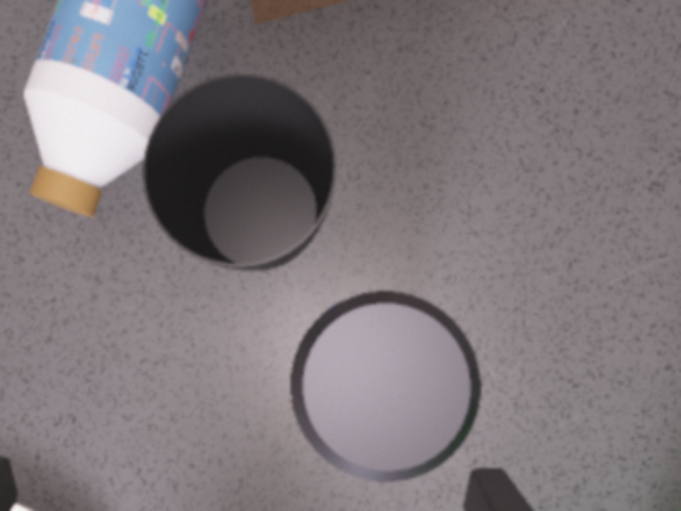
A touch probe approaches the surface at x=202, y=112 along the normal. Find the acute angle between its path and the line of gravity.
85 degrees
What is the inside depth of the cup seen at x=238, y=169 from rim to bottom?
70 millimetres
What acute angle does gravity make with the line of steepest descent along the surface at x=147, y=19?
49 degrees
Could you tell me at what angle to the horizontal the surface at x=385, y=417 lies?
0 degrees
